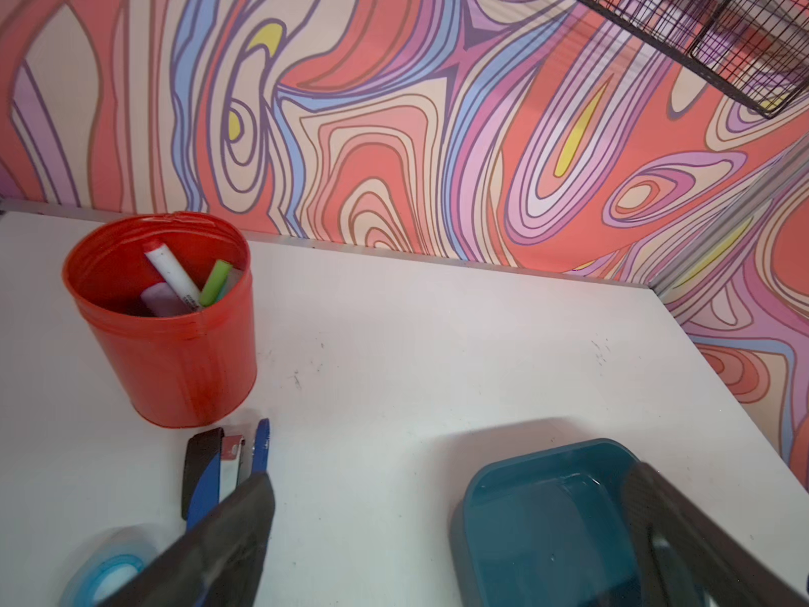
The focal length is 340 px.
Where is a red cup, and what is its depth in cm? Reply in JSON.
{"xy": [183, 361], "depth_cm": 24.4}
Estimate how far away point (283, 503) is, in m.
0.302
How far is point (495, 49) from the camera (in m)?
0.425
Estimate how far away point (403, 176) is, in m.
0.509
